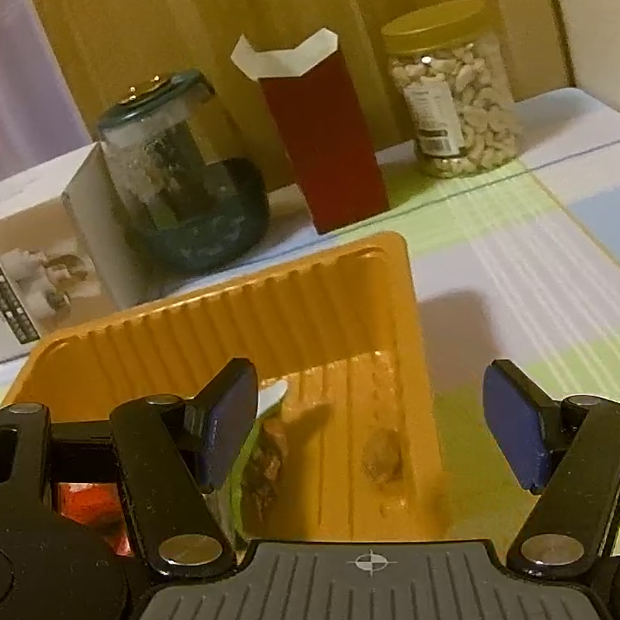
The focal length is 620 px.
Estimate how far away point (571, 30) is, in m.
0.602
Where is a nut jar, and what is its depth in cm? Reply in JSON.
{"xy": [447, 64], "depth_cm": 48.8}
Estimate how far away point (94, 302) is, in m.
0.493
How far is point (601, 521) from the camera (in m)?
0.062
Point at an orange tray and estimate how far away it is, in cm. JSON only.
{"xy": [328, 321], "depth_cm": 36.8}
